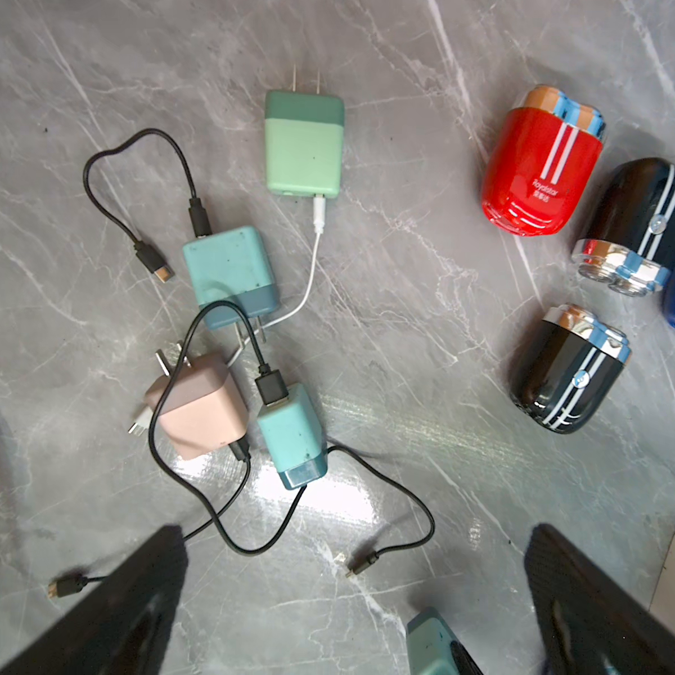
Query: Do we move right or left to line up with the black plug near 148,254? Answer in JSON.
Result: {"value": "left"}
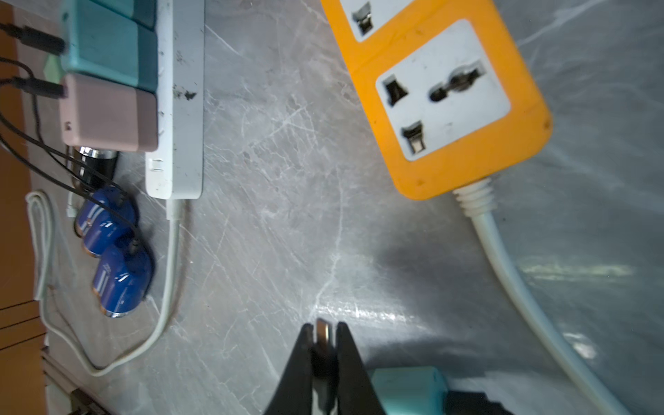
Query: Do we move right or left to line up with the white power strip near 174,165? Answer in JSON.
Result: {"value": "left"}
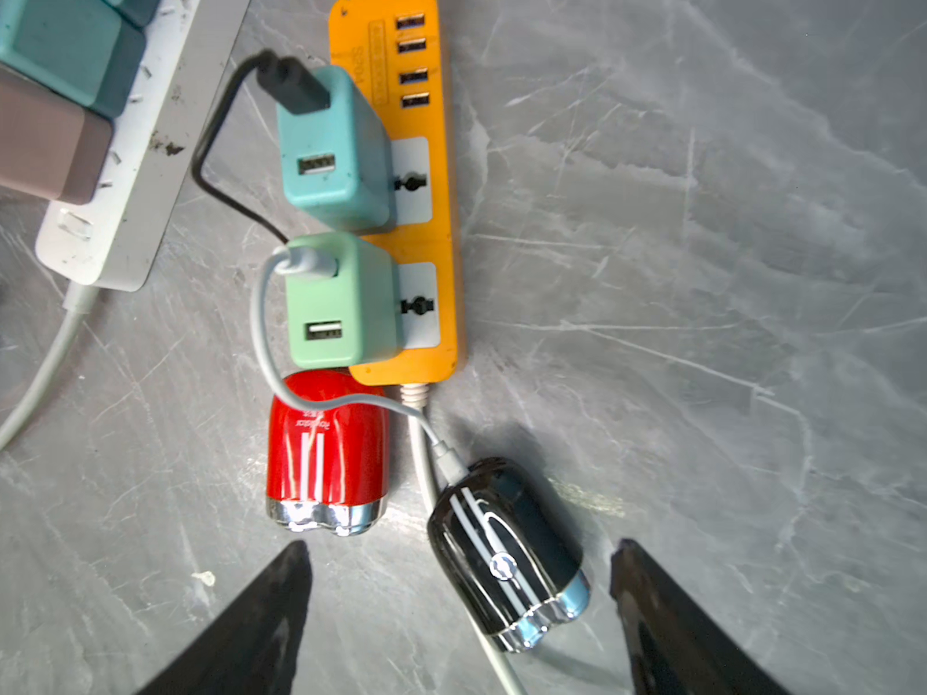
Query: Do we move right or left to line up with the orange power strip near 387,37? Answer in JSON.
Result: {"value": "left"}
